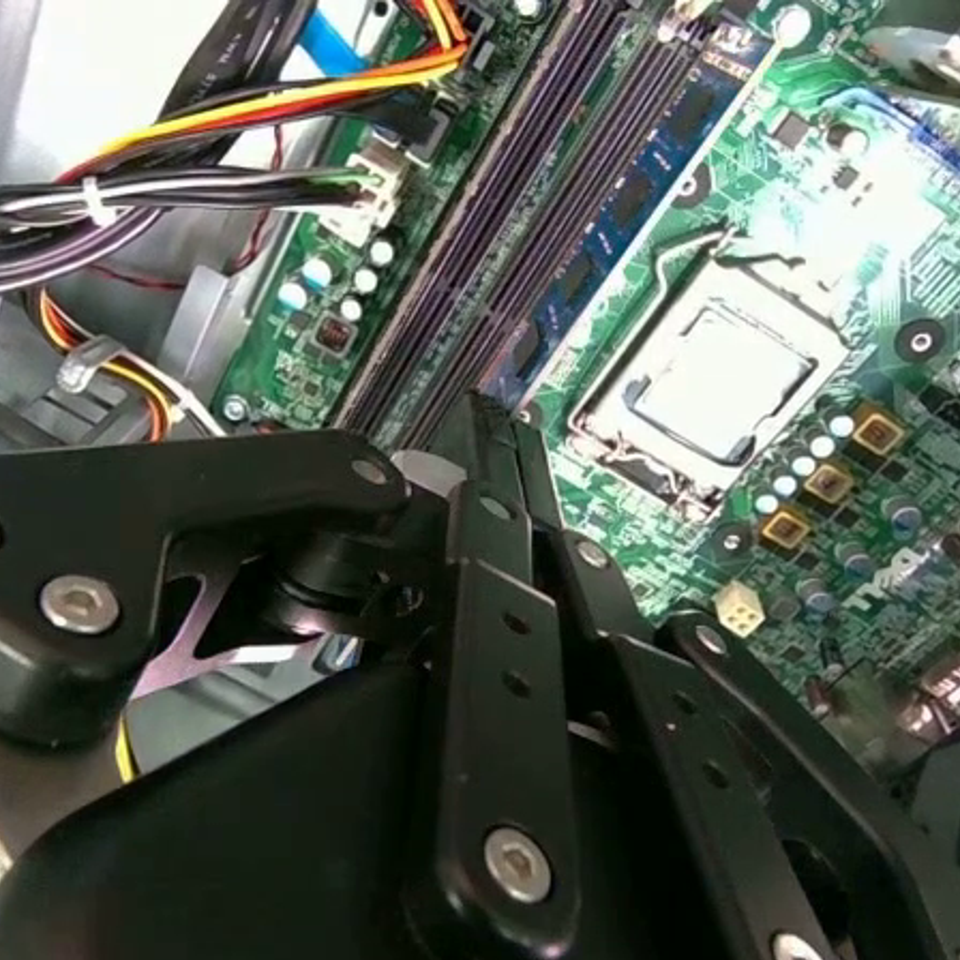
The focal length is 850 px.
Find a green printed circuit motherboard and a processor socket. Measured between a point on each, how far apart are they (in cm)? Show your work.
Green printed circuit motherboard: at (802, 337), depth ≈ 21.8 cm
Processor socket: at (716, 373), depth ≈ 22.6 cm
Gap across the image ≈ 2.1 cm
Depth gap = 22.6 - 21.8 = 0.8 cm
Total distance = √(gap across the image² + depth gap²) = √(2.1² + 0.8²) = 2.2 cm
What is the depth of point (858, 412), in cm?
22.9
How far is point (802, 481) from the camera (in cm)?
24.3
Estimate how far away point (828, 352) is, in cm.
21.9
